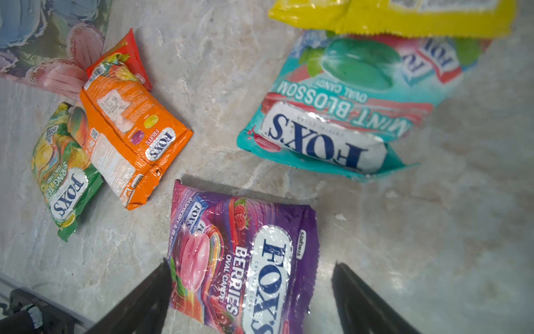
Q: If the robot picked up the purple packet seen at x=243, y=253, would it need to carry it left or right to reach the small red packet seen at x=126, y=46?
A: left
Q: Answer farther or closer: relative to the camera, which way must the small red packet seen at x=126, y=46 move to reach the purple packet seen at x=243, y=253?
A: closer
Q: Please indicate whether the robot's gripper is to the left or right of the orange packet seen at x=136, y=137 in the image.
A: right
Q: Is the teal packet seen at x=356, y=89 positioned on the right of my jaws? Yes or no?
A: yes
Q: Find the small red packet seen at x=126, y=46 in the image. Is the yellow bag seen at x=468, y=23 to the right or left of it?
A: right
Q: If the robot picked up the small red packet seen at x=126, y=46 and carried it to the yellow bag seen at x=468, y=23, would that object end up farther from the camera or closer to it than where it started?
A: closer
